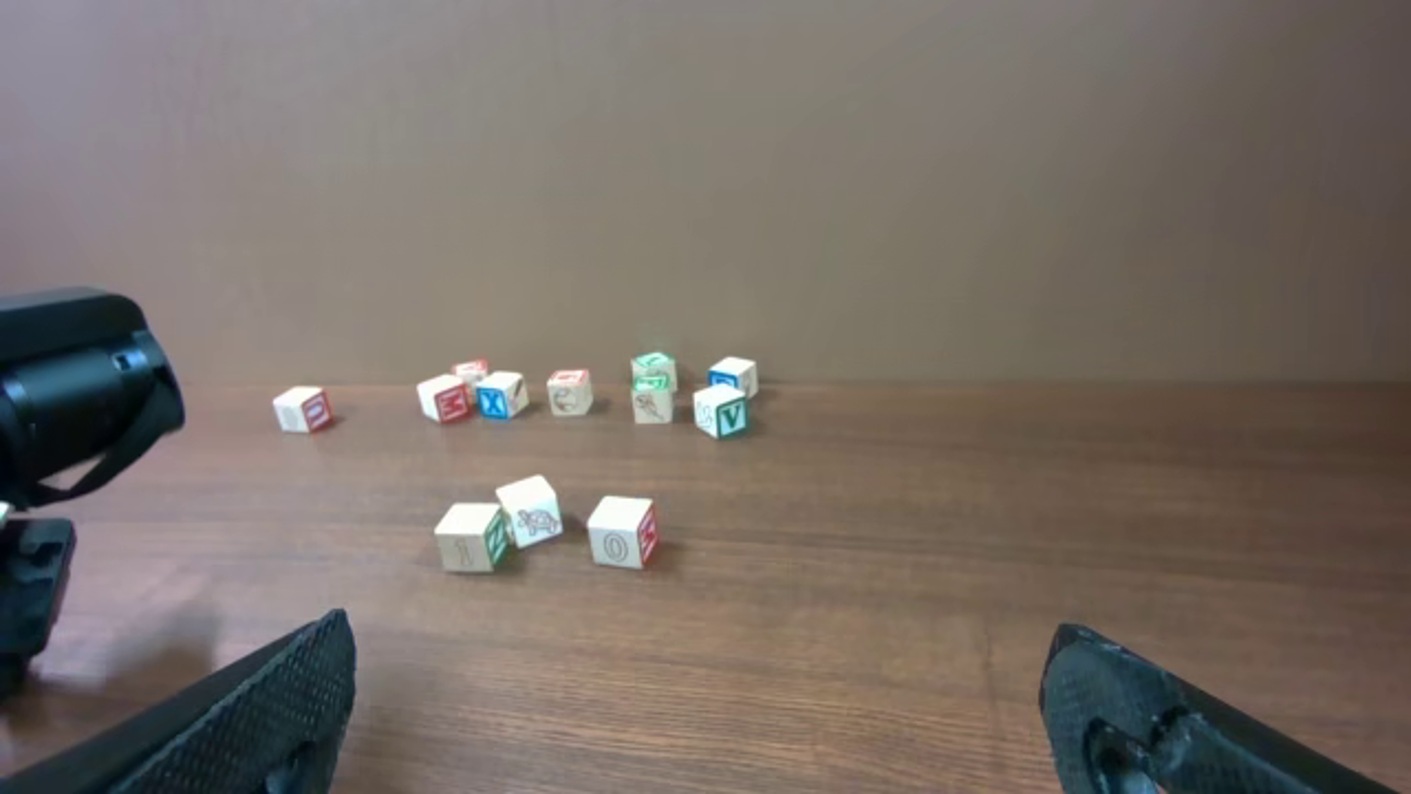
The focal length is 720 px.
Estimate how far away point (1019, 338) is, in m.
0.584
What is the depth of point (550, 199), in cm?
60.3
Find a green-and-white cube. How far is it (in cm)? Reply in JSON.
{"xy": [722, 404], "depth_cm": 54.0}
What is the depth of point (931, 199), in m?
0.549
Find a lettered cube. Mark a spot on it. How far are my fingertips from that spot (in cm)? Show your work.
Where the fingertips would meet: pixel (697, 658), depth ≈ 9.5 cm
Lettered cube: pixel (525, 497), depth ≈ 44.0 cm
Forward = object depth − fingertip depth = 44.0 − 9.5 = 34.5 cm
Right of the fingertips ≈ -10.6 cm
Down from the fingertips ≈ 2.8 cm
Straight-line distance = √(forward² + right² + down²) = √(34.5² + (-10.6)² + 2.8²) = 36.2 cm
